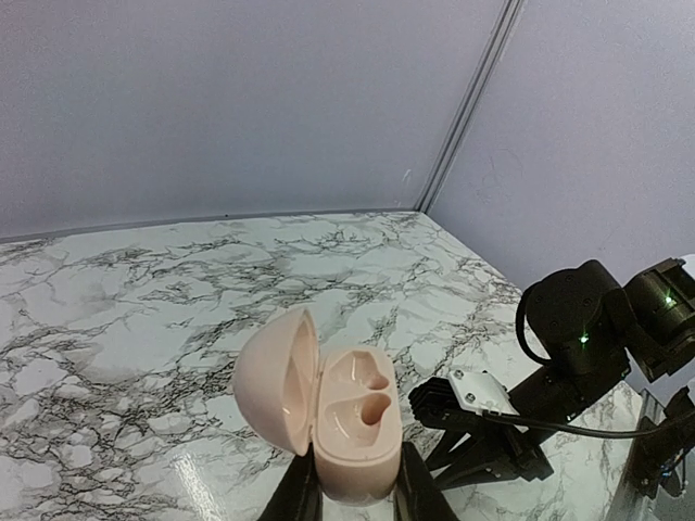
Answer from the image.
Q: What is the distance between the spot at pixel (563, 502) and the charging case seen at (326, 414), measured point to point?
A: About 42.6 centimeters.
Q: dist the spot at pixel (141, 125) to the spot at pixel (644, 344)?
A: About 61.8 centimeters.
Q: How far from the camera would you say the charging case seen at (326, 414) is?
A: About 8.3 centimeters.
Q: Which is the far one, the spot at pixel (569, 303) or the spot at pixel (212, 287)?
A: The spot at pixel (212, 287).
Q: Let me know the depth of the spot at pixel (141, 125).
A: About 43.7 centimeters.
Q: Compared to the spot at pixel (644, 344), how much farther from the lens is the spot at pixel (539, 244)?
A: About 56.4 centimeters.
